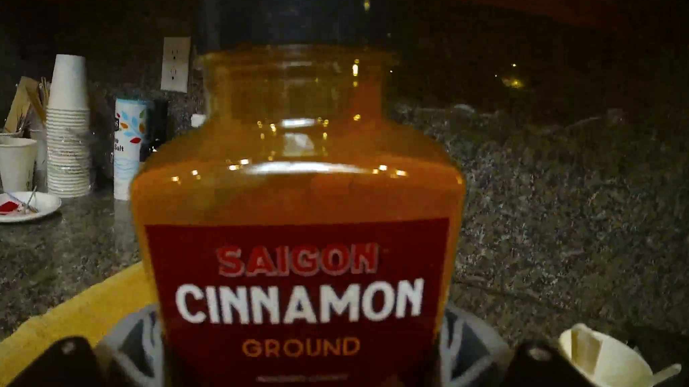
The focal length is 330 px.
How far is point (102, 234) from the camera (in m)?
0.517
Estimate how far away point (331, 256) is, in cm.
7.0
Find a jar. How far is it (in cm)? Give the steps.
Location: (297, 224)
Edge pixels: (132, 198), (454, 254)
Size in the image = √((454 − 132)² + (254 − 198)²) = 327 px
True size ≈ 7.3 cm
Distance from the camera = focal length × true size ÷ size in the image = 330 × 7.3 ÷ 327 = 7.4 cm
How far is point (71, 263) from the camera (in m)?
0.415
